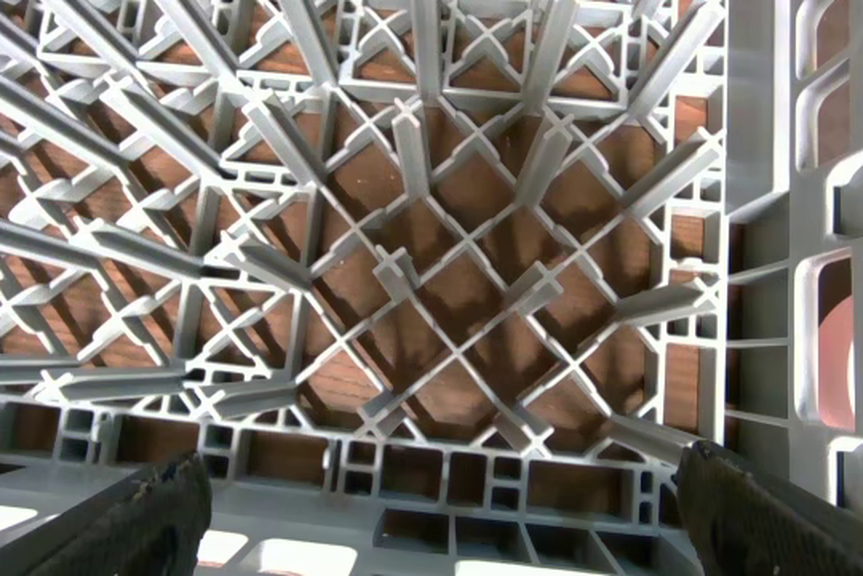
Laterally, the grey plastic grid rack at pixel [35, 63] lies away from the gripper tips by 21.5 cm left.
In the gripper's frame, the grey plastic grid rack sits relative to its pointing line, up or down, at 6.0 cm up.
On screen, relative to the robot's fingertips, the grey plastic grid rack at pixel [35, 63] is higher.
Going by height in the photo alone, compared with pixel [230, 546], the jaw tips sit higher.
